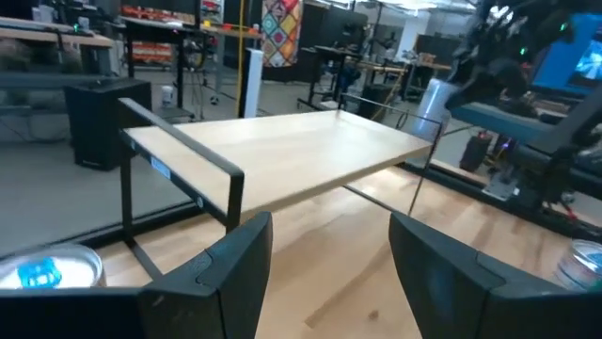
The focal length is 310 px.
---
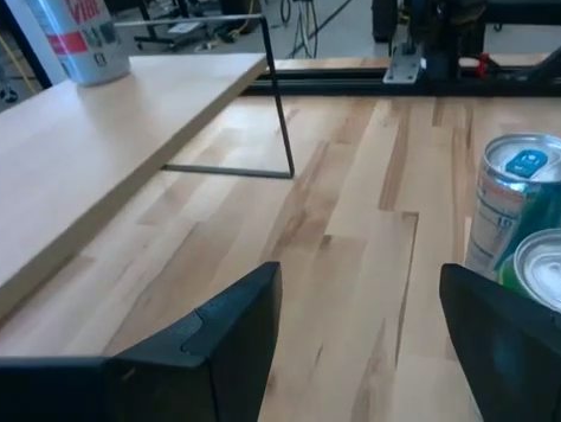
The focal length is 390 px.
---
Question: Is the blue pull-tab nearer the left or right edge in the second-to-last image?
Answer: left

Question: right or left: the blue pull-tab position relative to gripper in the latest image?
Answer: right

